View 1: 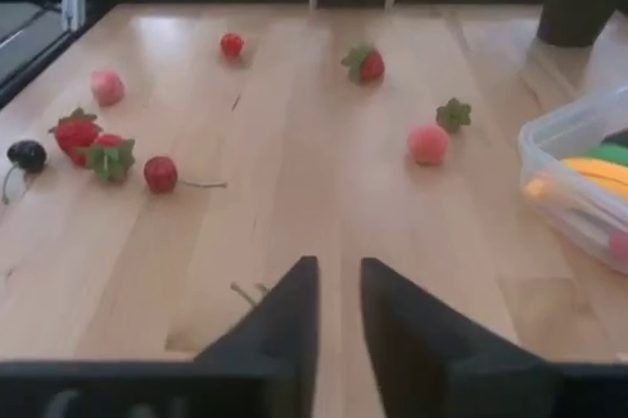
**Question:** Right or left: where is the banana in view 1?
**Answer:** Right.

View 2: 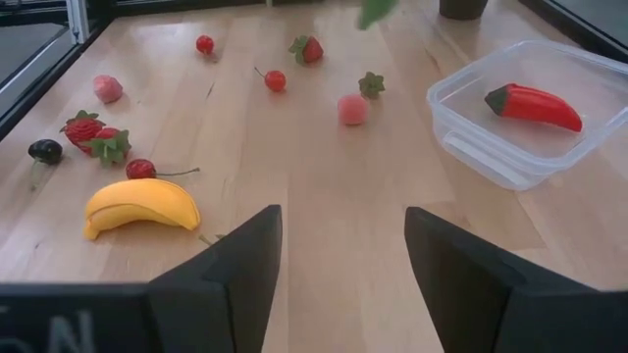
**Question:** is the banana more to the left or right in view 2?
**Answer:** Left.

